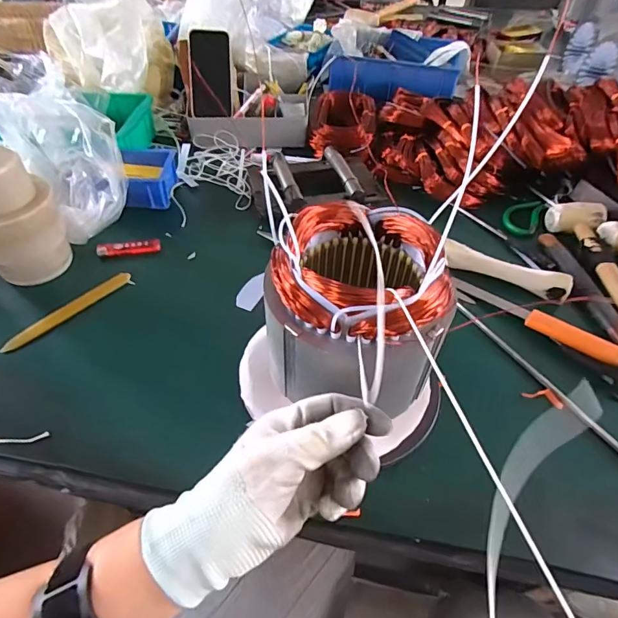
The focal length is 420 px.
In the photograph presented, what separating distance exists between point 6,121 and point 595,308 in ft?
2.756

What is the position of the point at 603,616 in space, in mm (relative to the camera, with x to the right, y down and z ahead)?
(607, 635, 865)

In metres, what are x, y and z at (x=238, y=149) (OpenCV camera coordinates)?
(-0.132, -0.297, 0.790)

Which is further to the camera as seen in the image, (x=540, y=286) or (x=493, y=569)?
(x=540, y=286)

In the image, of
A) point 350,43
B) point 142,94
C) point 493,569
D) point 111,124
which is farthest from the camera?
point 350,43

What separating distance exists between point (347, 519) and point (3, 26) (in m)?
1.080

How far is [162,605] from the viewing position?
0.258 metres

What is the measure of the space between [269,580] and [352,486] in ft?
1.055

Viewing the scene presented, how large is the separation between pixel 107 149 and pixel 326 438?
54.3 cm

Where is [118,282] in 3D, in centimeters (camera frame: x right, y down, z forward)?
(-25.3, -3.5, 55.5)

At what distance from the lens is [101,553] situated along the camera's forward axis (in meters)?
0.254

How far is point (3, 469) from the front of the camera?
1.292 feet

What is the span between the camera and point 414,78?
95.5 cm

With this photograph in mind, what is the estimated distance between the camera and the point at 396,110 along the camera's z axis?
0.803 metres

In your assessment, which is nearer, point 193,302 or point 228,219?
point 193,302

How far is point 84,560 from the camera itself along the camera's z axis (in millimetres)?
254

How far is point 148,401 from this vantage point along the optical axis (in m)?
0.491

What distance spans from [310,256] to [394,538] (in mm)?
251

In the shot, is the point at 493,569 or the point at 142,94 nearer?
the point at 493,569

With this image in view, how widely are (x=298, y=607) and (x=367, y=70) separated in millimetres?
1038

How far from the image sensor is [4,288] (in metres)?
0.548

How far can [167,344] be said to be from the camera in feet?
1.767

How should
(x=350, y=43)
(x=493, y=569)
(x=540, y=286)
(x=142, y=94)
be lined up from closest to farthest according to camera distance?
(x=493, y=569) → (x=540, y=286) → (x=142, y=94) → (x=350, y=43)
